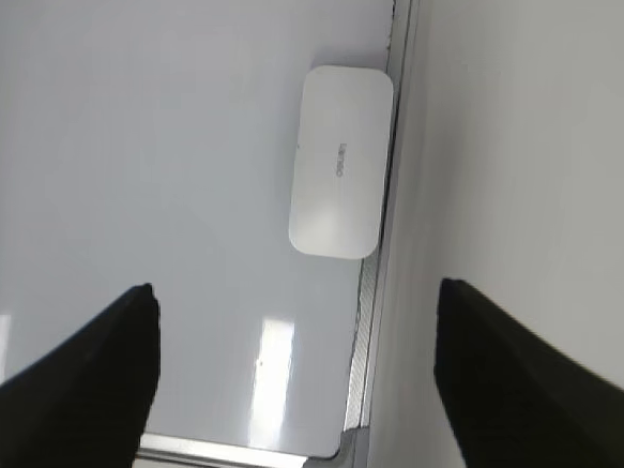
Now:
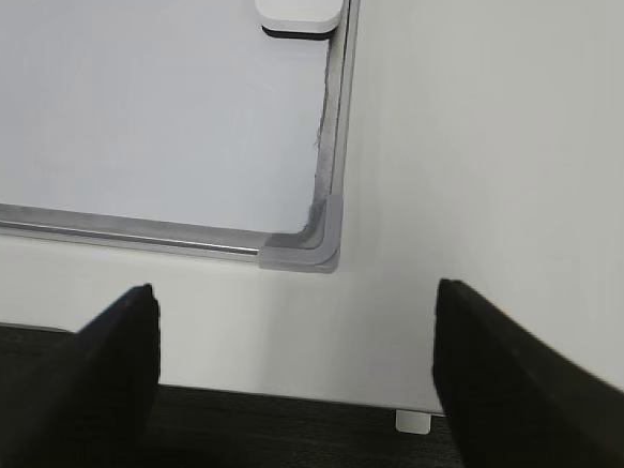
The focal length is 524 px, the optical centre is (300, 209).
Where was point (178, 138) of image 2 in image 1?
[224, 358]
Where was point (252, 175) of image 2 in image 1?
[290, 398]
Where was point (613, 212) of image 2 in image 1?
hidden
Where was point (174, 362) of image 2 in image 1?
out of view
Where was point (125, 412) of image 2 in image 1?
on the gripper
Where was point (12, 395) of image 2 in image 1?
on the gripper
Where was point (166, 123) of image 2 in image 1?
[212, 342]
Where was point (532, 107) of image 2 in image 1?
[550, 335]
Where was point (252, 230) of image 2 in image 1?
[292, 452]
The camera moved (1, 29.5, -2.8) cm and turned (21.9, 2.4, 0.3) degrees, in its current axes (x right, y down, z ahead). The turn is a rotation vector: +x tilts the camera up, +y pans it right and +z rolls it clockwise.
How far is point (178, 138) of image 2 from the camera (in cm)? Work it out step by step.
Same point in image 1: (224, 358)
Lens distortion: small
With the camera's turn undone = (224, 358) rotated by (-21.9, -2.4, -0.3) degrees = (184, 618)
Disparity in y = 618 − 138 = 480 px
Pixels from centre = 618 − 209 = 409 px
Depth = (focal length × move down − pixels from centre × move ahead) ÷ disparity = (524 × 29.5 − 409 × (-2.8)) ÷ 480 = (15458 − (-1145.2)) ÷ 480 = 16603.2 ÷ 480 = 34.6 cm
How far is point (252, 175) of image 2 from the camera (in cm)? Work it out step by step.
Same point in image 1: (290, 398)
Lens distortion: small
With the camera's turn undone = (290, 398) rotated by (-21.9, -2.4, -0.3) degrees = (264, 677)
Disparity in y = 677 − 175 = 502 px
Pixels from centre = 677 − 209 = 468 px
Depth = (focal length × move down − pixels from centre × move ahead) ÷ disparity = (524 × 29.5 − 468 × (-2.8)) ÷ 502 = (15458 − (-1310.4)) ÷ 502 = 16768.4 ÷ 502 = 33.4 cm
